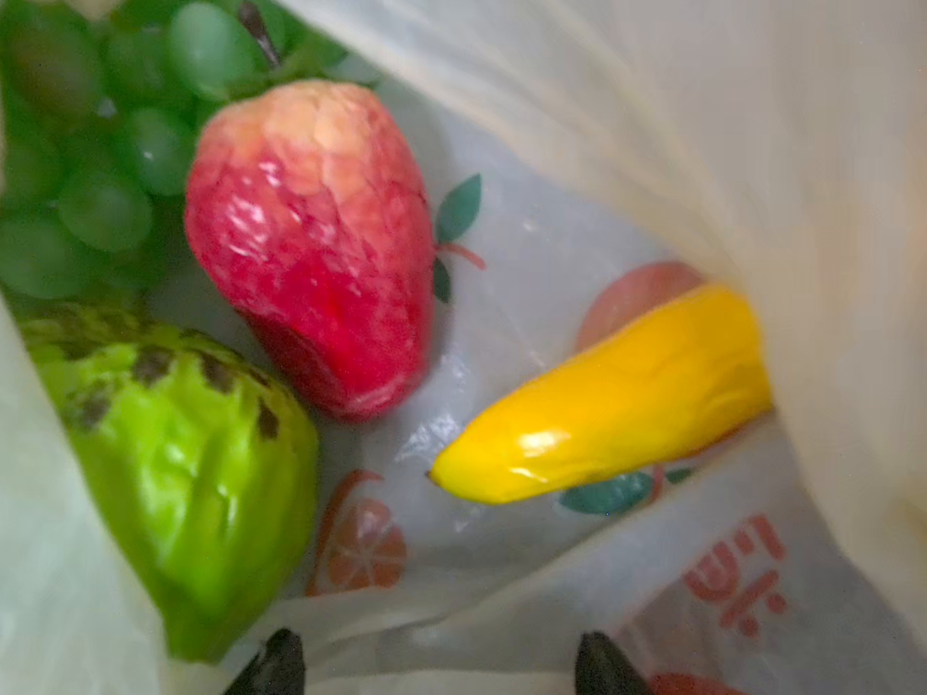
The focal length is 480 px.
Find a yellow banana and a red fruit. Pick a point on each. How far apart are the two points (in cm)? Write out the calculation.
Yellow banana: at (603, 426), depth ~ 10.1 cm
Red fruit: at (308, 249), depth ~ 9.7 cm
Offset in the image plane ~ 7.0 cm
Depth offset = 10.1 - 9.7 = 0.4 cm
Total distance = sqrt(offset in the image plane**2 + depth offset**2) = sqrt(7.0**2 + 0.4**2) = 7.0 cm
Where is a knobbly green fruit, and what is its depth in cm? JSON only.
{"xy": [190, 470], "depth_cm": 7.6}
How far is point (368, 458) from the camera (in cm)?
12.8
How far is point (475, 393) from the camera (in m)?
0.126
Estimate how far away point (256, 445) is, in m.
0.087
